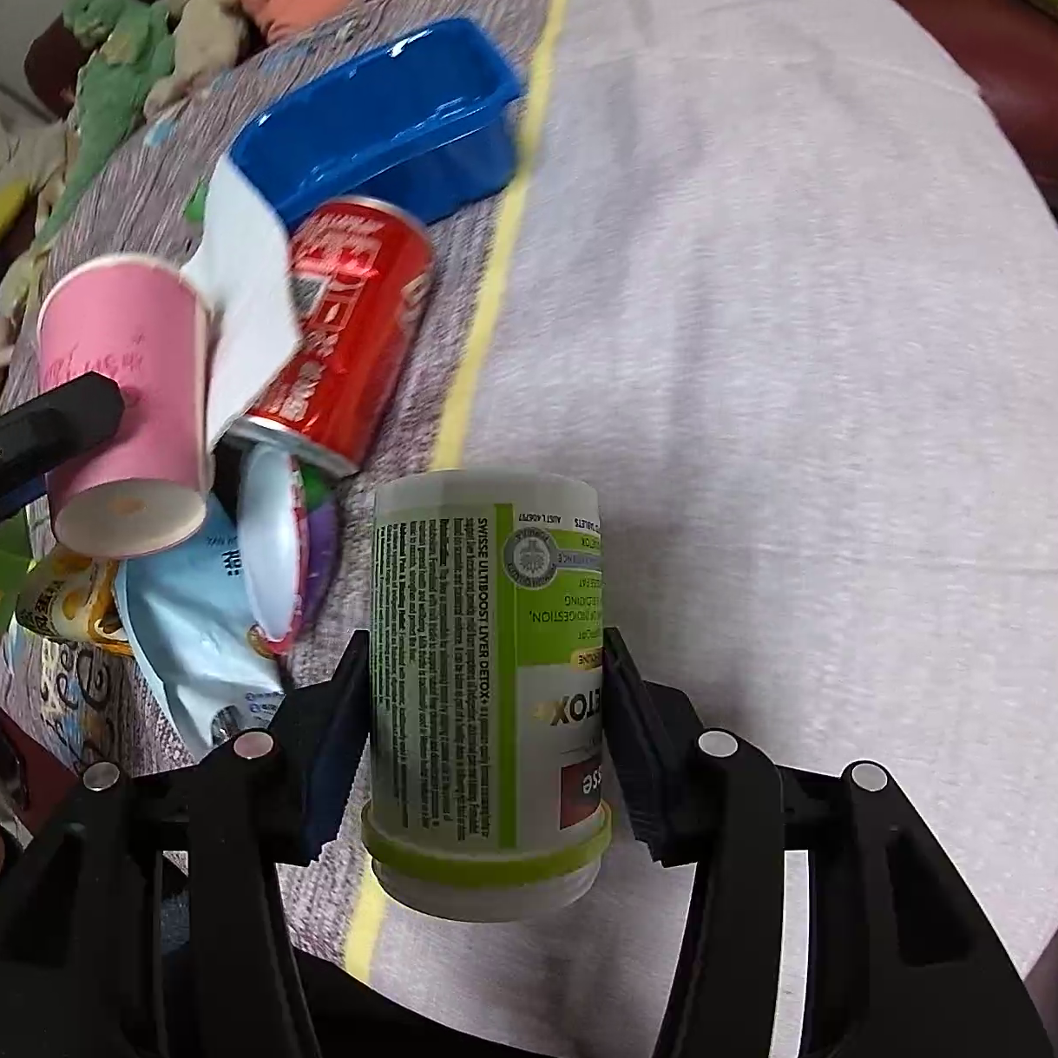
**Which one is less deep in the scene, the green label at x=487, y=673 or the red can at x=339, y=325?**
The green label

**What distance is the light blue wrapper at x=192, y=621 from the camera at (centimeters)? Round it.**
16 centimeters

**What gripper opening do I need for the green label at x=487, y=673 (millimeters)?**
44 millimeters

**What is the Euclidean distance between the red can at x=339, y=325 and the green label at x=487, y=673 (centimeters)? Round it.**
12 centimeters

